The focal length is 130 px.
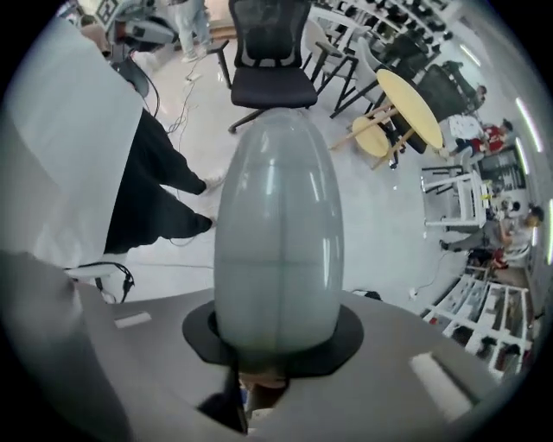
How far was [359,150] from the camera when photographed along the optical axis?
108.8 centimetres

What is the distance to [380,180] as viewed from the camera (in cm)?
109.2

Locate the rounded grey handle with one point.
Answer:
(279,216)

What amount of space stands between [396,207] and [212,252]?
5.932 feet

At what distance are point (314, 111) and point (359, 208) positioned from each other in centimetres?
104.5

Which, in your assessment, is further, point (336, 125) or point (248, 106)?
point (336, 125)

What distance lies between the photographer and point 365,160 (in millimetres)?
1087

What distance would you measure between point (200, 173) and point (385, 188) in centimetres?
175.2

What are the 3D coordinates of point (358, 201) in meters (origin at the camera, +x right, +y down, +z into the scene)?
(0.734, -0.143, 1.054)

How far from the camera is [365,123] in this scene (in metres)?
0.811

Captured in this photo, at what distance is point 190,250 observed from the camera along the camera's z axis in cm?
91.1

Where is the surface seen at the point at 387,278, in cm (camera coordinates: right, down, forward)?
(116.7, 64.2, 104.9)

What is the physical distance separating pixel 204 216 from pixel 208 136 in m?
0.704

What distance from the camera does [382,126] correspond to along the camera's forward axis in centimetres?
104.0

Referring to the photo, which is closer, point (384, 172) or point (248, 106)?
point (248, 106)

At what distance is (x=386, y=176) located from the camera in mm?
1103

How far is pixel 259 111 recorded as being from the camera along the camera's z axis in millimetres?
861

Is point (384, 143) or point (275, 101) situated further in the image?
point (384, 143)
